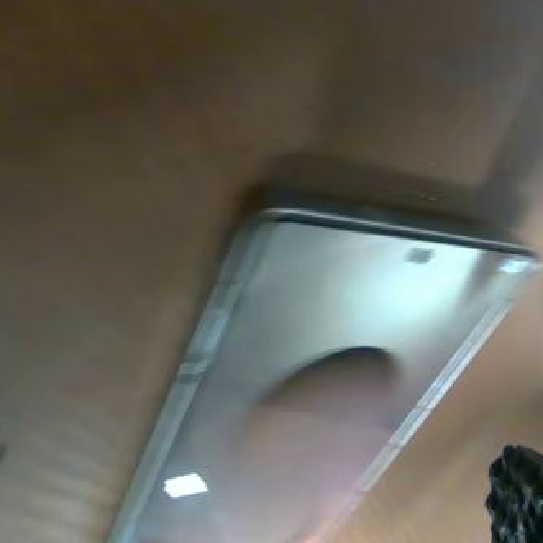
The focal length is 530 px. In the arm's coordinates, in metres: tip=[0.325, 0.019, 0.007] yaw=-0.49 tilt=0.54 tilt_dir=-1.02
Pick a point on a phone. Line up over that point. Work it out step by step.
Phone: at (366, 292)
Where the gripper would land: (190, 400)
Error right in the picture ≈ 0.038 m
Error up in the picture ≈ 0.017 m
Picture right, in the arm's axes = (cos(yaw), sin(yaw)) = (cos(-0.49), sin(-0.49)) = (0.882, -0.471)
Picture up, in the arm's axes = (-sin(yaw), cos(yaw)) = (0.471, 0.882)
Move = error right × picture right + error up × picture up = 0.038 × (0.882, -0.471) + 0.017 × (0.471, 0.882) = (0.042, -0.003) m
Target = tip + move = (0.325, 0.019) + (0.042, -0.003) = (0.367, 0.016) m
Length of the move = √(0.042² + (-0.003)²) = 0.042 m
Lined up before moving (within 0.02 m)? 0.042 ≥ 0.02, so no
